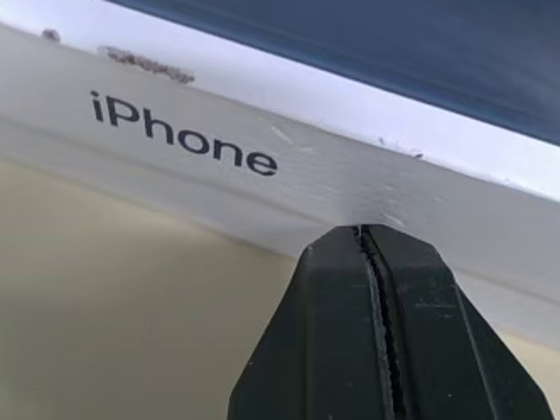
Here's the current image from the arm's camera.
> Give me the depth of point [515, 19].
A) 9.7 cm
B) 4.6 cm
A
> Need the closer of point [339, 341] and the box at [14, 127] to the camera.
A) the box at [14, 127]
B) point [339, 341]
B
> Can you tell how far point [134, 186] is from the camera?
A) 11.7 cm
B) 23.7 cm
A
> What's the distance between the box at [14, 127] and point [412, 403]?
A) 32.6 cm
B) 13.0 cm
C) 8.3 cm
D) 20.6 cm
C
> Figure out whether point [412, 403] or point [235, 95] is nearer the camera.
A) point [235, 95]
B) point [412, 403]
B
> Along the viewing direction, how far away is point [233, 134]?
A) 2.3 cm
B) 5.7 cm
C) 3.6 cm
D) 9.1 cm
D
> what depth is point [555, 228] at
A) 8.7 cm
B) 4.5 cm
A
